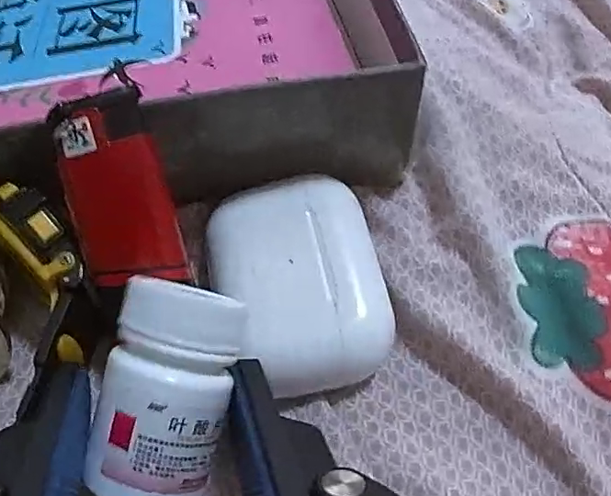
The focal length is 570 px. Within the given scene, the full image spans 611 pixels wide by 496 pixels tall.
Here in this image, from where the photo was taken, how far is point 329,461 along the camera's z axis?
92 millimetres

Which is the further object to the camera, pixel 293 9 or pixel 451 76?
pixel 293 9

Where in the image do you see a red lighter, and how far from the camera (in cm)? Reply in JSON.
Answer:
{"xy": [121, 197], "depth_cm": 11.9}

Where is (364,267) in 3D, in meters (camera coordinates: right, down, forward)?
(0.015, 0.005, 0.139)

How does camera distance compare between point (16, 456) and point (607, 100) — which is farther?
point (607, 100)

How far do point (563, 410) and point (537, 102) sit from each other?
11.0cm

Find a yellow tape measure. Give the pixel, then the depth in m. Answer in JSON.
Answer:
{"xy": [29, 233], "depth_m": 0.121}

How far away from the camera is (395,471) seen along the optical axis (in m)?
0.120

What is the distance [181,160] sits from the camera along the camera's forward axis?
0.482 ft

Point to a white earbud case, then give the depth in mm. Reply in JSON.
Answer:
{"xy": [296, 279], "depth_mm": 136}

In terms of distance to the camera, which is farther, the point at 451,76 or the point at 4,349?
the point at 451,76

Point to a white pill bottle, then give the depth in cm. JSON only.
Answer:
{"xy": [167, 399], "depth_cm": 10.2}

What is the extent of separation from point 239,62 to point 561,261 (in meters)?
0.122

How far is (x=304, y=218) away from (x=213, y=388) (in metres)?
0.055

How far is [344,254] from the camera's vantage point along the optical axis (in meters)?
0.140

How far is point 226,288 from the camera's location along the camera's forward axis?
5.37 inches

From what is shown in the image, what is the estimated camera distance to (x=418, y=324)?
0.142 metres

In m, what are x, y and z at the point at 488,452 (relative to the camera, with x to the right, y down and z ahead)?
(0.046, 0.047, 0.124)

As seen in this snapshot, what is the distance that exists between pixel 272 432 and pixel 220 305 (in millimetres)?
27

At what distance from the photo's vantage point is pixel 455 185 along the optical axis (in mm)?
157

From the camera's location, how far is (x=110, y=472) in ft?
0.333
